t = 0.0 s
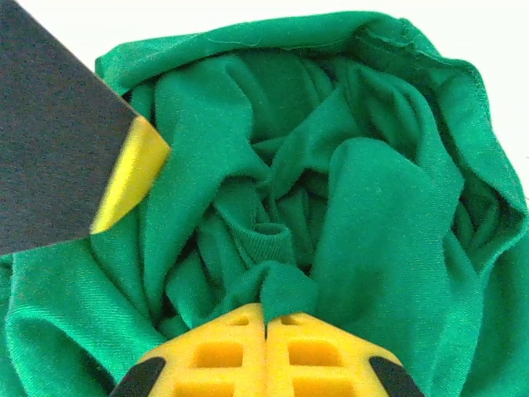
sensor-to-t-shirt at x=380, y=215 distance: 10.5 centimeters
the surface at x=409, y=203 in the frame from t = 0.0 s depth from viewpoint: 10.5 centimeters
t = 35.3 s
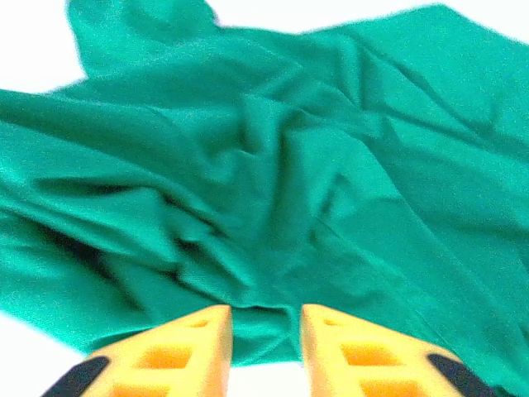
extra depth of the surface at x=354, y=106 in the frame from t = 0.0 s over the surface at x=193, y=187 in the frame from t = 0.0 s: 4.5 centimeters
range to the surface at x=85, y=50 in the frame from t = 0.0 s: 30.5 centimeters
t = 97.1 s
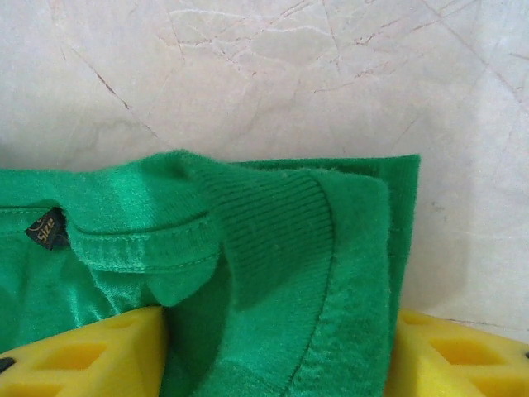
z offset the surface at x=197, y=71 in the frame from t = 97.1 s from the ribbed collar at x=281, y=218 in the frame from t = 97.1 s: 3.5 centimeters
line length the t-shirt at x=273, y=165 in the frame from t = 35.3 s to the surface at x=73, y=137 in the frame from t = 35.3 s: 9.6 centimeters
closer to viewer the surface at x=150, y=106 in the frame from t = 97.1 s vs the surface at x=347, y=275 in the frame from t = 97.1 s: the surface at x=347, y=275 in the frame from t = 97.1 s
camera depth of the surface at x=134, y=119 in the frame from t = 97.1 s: 11.0 centimeters
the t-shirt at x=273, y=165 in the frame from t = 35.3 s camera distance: 17.7 centimeters
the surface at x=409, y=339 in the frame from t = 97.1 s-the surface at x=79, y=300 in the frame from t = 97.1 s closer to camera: the surface at x=409, y=339 in the frame from t = 97.1 s
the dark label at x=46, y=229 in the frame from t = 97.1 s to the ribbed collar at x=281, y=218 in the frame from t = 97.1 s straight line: 8.5 centimeters
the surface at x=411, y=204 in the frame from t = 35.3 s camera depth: 20.4 centimeters
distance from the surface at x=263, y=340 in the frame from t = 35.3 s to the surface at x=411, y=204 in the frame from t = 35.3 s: 12.5 centimeters
